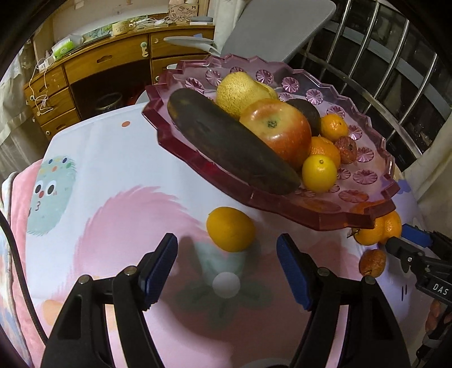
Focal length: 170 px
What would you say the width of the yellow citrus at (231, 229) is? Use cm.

About 3.6 centimetres.

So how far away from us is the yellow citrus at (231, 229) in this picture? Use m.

Maybe 0.114 metres.

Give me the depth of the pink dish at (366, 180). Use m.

The pink dish at (366, 180) sits about 0.130 metres away.

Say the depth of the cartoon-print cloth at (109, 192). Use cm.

I'd estimate 14.3 centimetres.

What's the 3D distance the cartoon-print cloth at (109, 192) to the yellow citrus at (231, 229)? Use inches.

Just about 4.9 inches.

